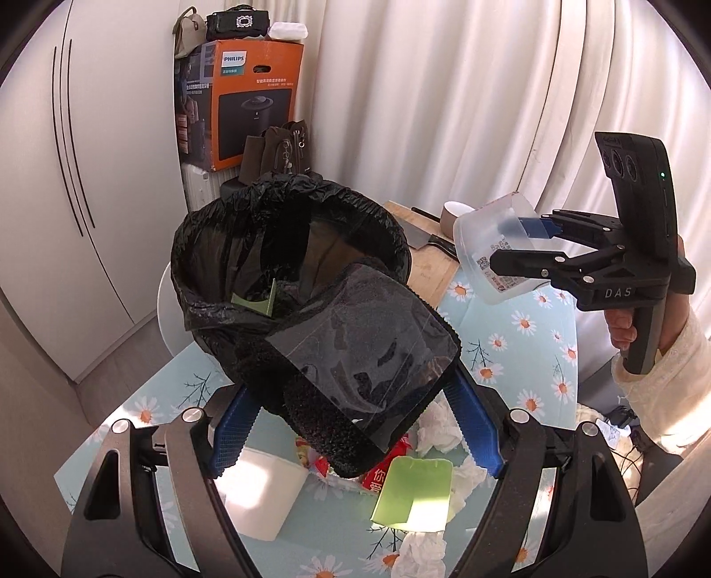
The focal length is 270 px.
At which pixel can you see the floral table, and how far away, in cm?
(511, 338), 44.1 cm

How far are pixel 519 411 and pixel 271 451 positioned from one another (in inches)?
11.23

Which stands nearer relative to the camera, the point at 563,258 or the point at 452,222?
the point at 563,258

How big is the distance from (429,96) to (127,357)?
1736mm

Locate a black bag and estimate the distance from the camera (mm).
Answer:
(285, 249), 399 mm

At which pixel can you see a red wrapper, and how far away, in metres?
(378, 476), 0.250 metres

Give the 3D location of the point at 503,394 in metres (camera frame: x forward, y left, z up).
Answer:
(0.355, -0.229, -0.163)

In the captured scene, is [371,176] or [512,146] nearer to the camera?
[512,146]

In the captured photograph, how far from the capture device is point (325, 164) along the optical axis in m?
1.12

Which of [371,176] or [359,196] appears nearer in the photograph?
[359,196]

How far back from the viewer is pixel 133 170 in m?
0.75

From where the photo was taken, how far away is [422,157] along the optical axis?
0.90 meters

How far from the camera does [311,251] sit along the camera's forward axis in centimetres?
40.9

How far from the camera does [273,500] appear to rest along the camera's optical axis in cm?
18.6

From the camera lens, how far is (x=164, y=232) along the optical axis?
1.04 metres

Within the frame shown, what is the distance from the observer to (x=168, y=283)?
0.37 m

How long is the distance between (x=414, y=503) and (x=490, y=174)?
0.93 metres

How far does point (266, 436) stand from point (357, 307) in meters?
0.27

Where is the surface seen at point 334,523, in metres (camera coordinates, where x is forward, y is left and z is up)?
(0.213, 0.022, -0.251)

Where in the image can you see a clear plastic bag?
(365, 360)

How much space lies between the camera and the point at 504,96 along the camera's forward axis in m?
0.62
